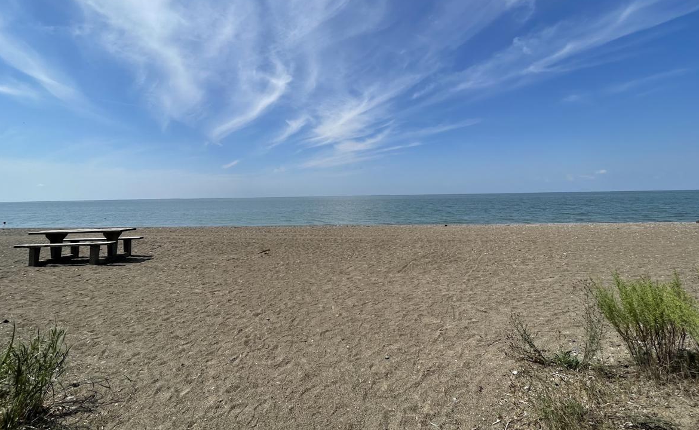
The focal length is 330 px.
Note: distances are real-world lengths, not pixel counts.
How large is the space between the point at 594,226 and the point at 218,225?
98.2 ft

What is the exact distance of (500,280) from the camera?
746cm

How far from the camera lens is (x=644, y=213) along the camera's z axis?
35.1 metres

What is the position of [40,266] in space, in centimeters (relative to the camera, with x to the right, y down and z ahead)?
(-921, 155, 974)

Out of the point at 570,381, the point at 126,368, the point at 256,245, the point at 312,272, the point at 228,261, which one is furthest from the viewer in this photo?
the point at 256,245

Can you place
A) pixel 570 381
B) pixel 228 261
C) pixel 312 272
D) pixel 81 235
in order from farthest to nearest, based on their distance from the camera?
pixel 81 235
pixel 228 261
pixel 312 272
pixel 570 381

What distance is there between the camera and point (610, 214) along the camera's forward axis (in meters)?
34.9

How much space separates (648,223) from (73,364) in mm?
28630

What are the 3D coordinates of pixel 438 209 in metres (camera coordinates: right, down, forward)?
(14.09, -0.67, 52.39)

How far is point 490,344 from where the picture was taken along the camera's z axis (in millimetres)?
4247

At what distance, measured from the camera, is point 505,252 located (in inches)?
429

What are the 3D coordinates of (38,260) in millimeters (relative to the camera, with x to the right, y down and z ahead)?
(-9315, 1377, 9796)

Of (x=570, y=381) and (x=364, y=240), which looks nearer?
(x=570, y=381)

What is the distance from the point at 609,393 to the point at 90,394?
4.86 metres

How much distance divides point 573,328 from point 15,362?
247 inches

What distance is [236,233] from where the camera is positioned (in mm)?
19781

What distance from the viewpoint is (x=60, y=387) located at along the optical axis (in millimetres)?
3376

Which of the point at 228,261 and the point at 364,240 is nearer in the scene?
the point at 228,261

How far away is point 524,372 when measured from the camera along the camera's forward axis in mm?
3495

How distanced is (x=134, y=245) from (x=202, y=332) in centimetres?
1212

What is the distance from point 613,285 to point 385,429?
21.5ft

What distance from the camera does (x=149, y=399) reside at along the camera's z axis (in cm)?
324

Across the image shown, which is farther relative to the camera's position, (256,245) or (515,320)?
(256,245)
